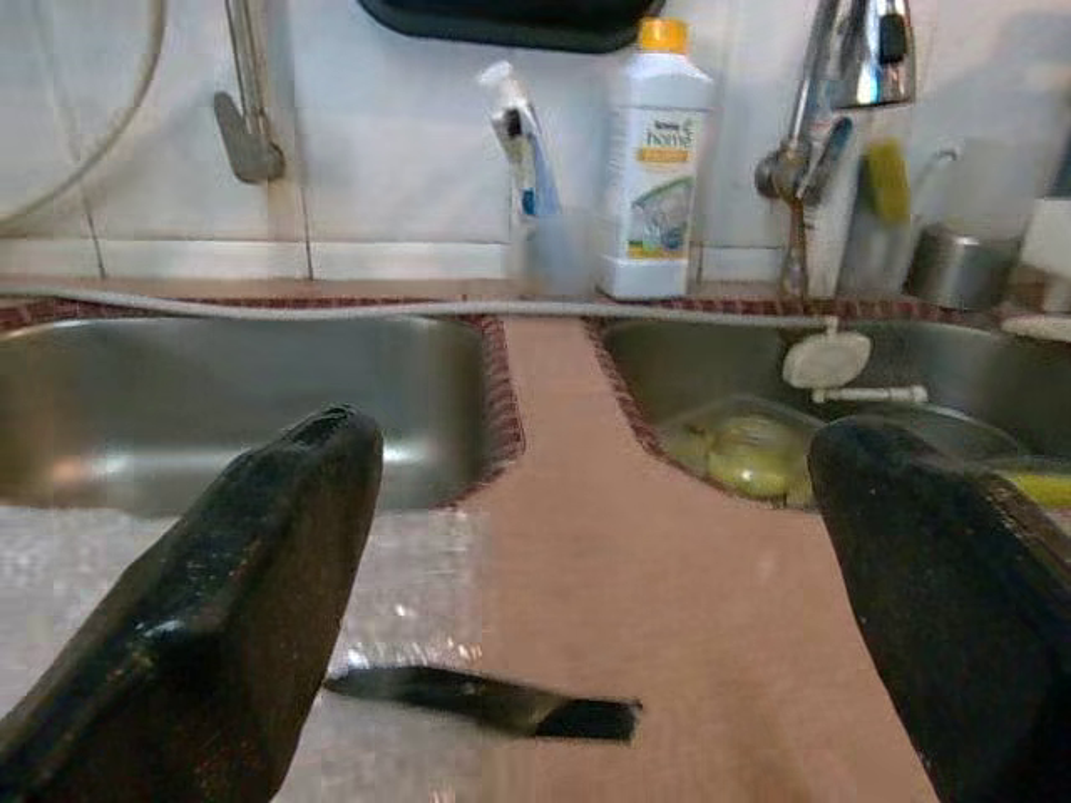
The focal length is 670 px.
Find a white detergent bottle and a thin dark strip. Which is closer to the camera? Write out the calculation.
White detergent bottle: pixel (655, 159), depth ~ 54.9 cm
Thin dark strip: pixel (486, 703), depth ~ 19.3 cm
Comparison: 19.3 < 54.9
Closer: thin dark strip
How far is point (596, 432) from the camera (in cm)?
37.6
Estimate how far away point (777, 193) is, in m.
0.629
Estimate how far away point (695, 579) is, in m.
0.259
